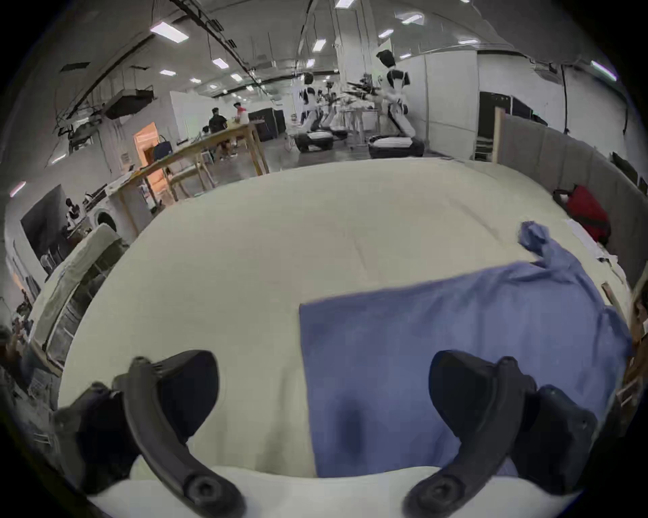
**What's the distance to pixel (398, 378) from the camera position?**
approximately 16 centimeters

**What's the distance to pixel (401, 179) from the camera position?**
approximately 54 centimeters

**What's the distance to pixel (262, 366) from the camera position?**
approximately 19 centimeters

